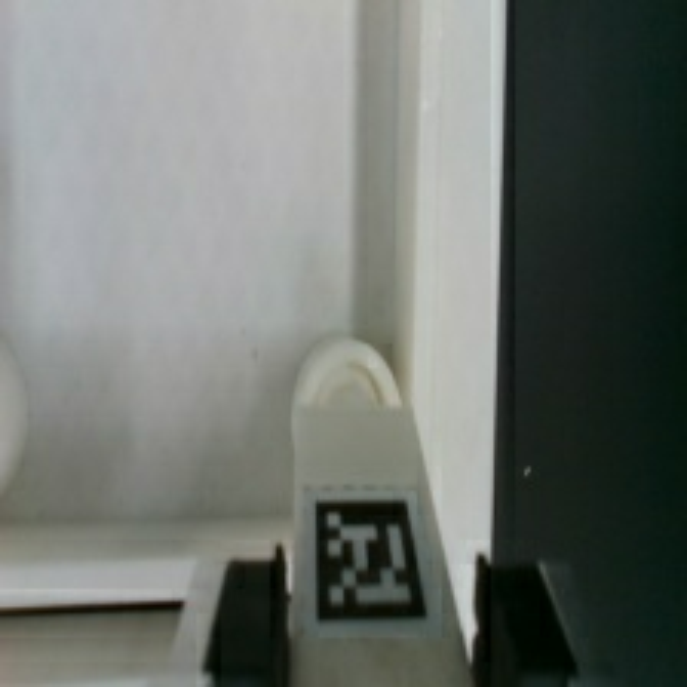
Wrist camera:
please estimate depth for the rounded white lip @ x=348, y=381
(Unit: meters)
Approx. 0.154 m
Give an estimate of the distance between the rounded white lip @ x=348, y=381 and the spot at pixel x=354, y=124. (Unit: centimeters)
Approx. 5.1 cm
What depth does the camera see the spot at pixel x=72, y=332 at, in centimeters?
Approx. 15.3 cm
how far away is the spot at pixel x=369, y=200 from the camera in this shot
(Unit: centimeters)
Approx. 16.8 cm
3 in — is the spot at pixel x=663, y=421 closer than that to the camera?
No
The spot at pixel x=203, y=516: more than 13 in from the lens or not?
No
